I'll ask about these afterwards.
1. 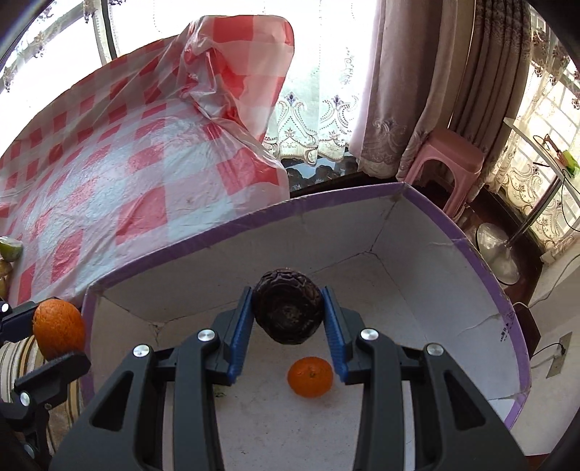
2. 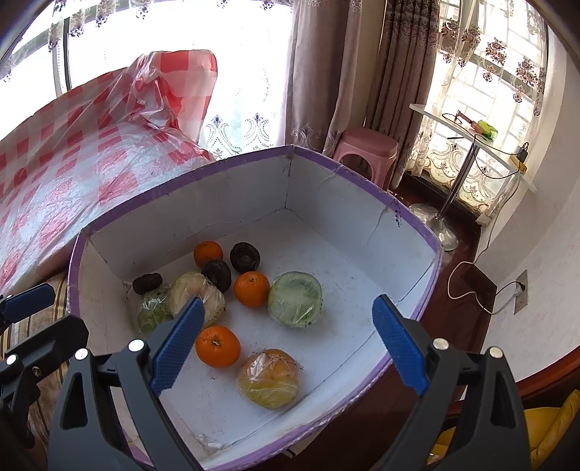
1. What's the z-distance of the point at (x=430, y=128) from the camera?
That's 1156 mm.
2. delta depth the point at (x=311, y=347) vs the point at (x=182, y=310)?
The gap is 133 mm.
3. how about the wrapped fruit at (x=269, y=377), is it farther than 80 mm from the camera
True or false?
true
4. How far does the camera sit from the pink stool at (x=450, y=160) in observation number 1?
It's about 694 mm away.
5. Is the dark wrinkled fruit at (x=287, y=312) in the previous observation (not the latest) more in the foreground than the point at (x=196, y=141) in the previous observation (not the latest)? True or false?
true
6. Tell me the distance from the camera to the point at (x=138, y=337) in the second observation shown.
Estimated at 200 mm.
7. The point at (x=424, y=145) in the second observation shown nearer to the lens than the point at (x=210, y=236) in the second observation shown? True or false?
false
